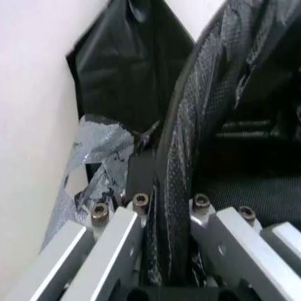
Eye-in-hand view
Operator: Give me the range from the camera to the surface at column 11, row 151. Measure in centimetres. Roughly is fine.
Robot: The surface at column 11, row 151 sits about 35 centimetres away.
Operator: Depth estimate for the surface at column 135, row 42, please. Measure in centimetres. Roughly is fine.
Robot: I'd say 41 centimetres.
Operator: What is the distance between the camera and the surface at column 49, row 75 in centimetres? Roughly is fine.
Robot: Roughly 36 centimetres from the viewpoint.
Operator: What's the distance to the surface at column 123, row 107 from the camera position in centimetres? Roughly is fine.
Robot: Around 43 centimetres.
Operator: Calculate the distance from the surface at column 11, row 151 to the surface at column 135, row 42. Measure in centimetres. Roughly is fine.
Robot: It comes to 28 centimetres.
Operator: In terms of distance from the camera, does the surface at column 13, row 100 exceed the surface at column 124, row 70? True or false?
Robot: false
